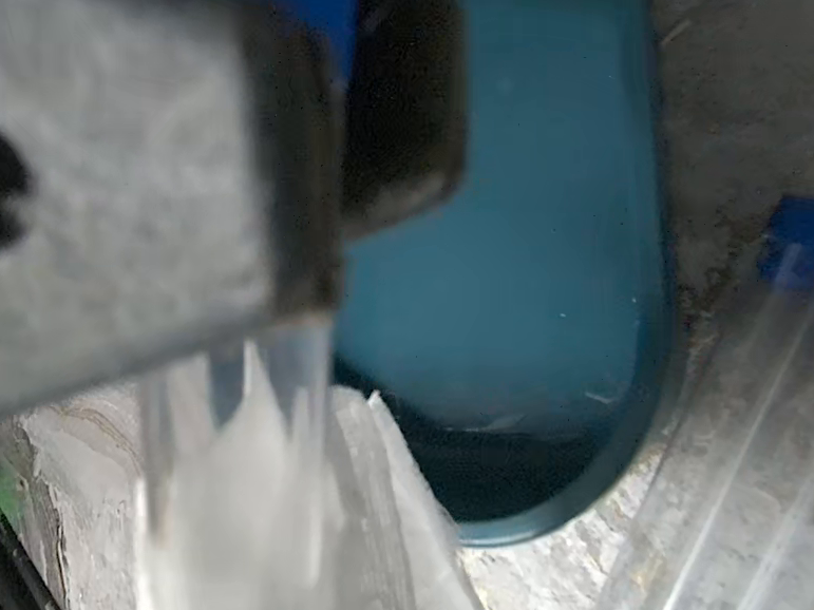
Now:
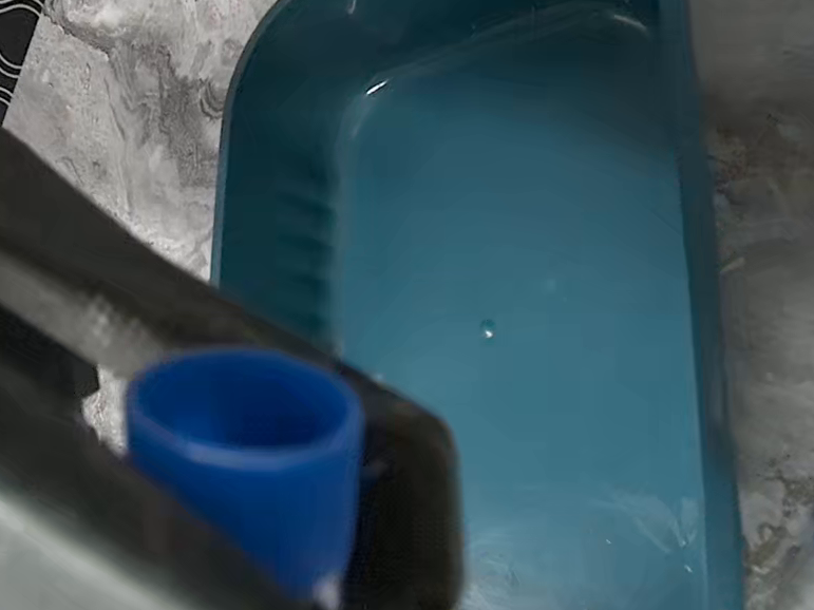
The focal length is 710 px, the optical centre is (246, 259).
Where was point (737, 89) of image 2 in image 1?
out of view
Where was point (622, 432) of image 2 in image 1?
[574, 209]
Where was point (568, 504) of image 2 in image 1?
[524, 290]
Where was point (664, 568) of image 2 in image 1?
[616, 331]
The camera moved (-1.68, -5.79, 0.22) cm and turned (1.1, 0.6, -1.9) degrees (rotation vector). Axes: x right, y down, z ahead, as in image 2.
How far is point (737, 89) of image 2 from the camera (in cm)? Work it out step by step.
Match in image 1: out of view, so can't triangulate
Depth by eye ≈ 22.1 cm
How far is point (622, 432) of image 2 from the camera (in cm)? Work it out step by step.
Match in image 1: (574, 209)
Lens distortion: small, but non-square pixels can throw off triangulation
Depth by eye ≈ 22.4 cm
